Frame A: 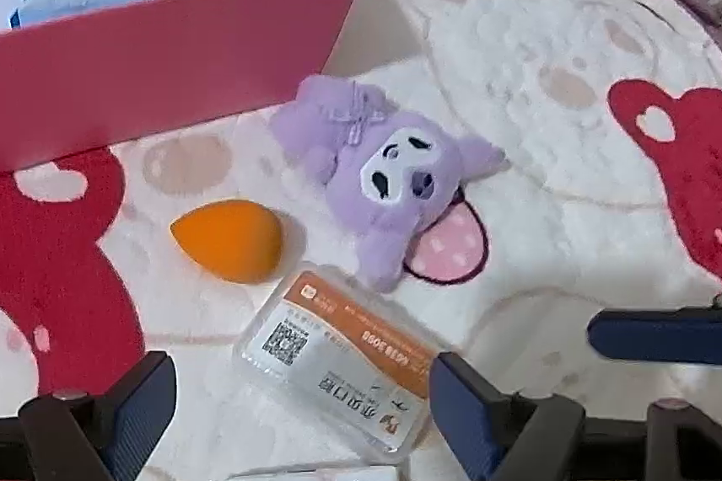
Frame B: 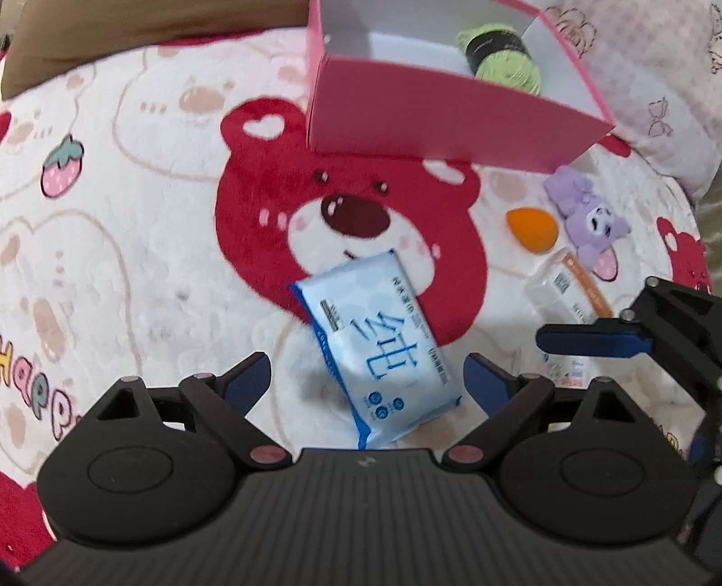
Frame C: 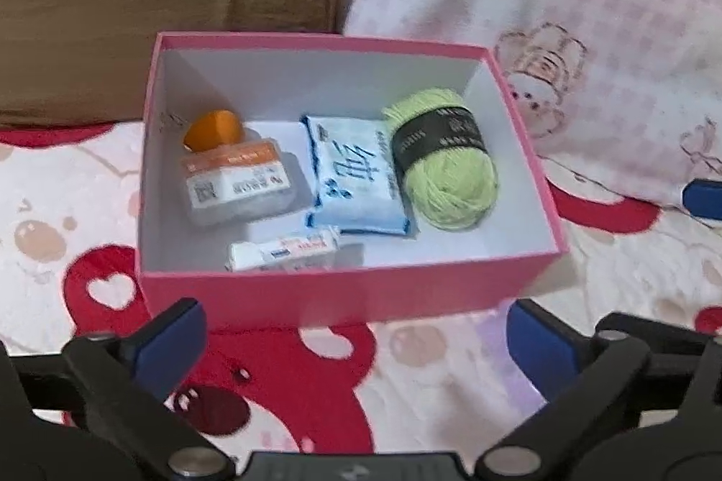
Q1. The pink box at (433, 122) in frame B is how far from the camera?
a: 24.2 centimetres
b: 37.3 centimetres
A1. a

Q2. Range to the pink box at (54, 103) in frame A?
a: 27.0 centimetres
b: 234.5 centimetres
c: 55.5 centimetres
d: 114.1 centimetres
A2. a

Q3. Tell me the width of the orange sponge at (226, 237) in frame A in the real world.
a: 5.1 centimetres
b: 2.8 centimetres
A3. a

